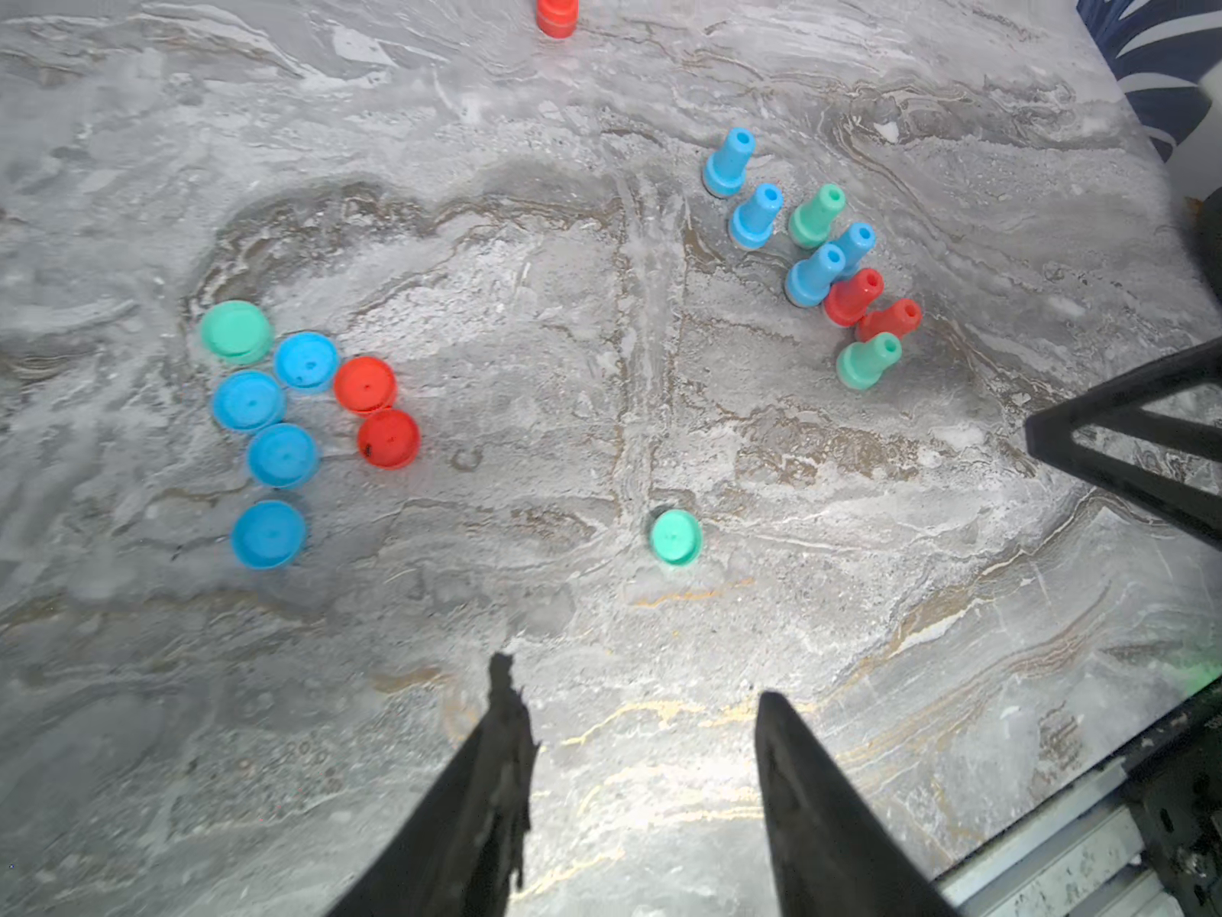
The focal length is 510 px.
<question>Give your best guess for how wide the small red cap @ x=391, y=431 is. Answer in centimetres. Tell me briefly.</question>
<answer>Roughly 2.7 cm.</answer>
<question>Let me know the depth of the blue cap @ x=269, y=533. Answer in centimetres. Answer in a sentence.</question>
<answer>It's about 21.4 cm away.</answer>
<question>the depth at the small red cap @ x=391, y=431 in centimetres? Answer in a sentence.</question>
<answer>The small red cap @ x=391, y=431 sits about 23.3 cm away.</answer>
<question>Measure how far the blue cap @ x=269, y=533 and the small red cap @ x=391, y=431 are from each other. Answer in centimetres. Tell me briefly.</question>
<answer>~6.1 cm</answer>
